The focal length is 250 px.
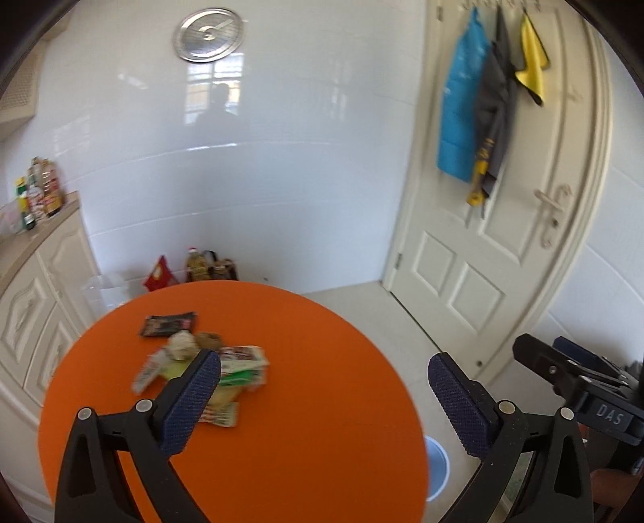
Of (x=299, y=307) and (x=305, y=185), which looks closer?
(x=299, y=307)

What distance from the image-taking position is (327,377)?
337 millimetres

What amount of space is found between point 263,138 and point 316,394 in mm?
1090

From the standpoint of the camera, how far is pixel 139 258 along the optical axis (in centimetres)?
108.1

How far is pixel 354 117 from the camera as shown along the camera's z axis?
3.646 ft

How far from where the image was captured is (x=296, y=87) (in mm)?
937

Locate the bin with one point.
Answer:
(437,470)

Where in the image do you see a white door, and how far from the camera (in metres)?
(503,262), 0.902 metres

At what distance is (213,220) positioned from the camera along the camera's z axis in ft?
3.781

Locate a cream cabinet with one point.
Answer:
[36, 289]

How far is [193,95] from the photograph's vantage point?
2.598 ft

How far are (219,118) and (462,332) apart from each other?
157.9 cm

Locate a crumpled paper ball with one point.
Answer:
[181,346]

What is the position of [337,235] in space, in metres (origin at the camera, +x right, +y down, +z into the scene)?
(0.109, -0.216, 1.490)

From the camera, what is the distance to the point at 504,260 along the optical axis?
89.2 cm

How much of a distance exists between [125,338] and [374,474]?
1.393 feet

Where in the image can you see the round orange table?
(322, 442)

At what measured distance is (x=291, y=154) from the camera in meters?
1.122

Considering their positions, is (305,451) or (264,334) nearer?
(305,451)

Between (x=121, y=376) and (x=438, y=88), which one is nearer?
(x=121, y=376)

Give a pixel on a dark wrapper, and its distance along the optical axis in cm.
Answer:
(166, 325), 36.6 cm

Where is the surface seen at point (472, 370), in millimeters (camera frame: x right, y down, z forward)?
(812, 519, 1081)

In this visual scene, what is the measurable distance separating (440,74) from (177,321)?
63.41 inches
